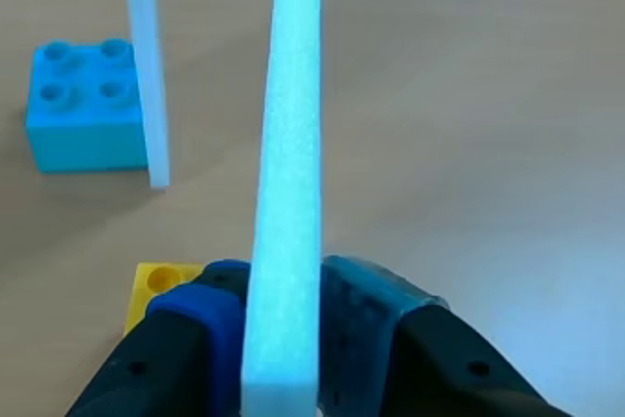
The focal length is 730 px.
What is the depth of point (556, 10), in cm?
24.9
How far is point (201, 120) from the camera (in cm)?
21.5
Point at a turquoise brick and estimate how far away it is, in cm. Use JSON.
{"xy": [83, 120], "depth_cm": 18.6}
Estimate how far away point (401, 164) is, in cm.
20.8
